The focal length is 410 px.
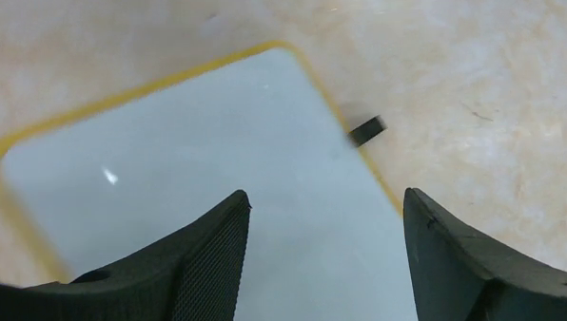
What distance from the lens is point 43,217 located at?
0.186 m

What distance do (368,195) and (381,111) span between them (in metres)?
0.072

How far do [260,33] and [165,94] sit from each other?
0.132 m

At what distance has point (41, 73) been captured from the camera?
37.5 centimetres

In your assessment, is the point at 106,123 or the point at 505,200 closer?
the point at 106,123

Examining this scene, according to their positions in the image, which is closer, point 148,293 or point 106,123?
point 148,293

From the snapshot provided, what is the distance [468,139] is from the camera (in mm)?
324

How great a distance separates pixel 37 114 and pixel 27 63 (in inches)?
1.77

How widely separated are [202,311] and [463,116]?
0.290 m

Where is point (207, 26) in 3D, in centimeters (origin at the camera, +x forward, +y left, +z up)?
(34.6, 6.2, 11.2)

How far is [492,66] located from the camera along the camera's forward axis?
1.030 feet

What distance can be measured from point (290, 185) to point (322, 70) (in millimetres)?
114

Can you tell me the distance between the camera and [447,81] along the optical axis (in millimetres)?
321

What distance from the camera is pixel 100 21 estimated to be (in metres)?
0.361

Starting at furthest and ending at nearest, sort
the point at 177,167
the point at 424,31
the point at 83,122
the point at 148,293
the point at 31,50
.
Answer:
the point at 31,50 > the point at 424,31 > the point at 177,167 > the point at 83,122 > the point at 148,293

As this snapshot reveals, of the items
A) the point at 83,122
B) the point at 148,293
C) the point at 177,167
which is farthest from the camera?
the point at 177,167

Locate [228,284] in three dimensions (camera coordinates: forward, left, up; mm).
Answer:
(119, 15, -35)

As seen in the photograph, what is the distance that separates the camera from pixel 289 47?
1.108ft

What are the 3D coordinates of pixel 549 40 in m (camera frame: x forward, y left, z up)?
(0.304, -0.213, 0.096)

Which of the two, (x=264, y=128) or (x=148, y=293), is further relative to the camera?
(x=264, y=128)

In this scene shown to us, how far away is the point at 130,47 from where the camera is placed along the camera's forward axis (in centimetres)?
35.9

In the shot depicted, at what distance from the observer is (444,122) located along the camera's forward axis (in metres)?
0.326

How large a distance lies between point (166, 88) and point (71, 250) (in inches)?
3.85
